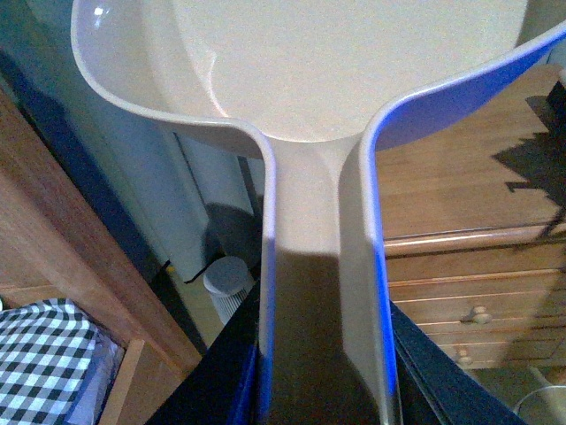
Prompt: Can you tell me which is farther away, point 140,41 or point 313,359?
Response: Point 140,41 is more distant.

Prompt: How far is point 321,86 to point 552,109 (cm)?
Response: Estimated: 55.7 cm.

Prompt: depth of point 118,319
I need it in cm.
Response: About 46.8 cm.

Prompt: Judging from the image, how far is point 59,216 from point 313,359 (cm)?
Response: Roughly 36.7 cm.

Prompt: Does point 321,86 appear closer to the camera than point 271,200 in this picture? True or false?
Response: False.

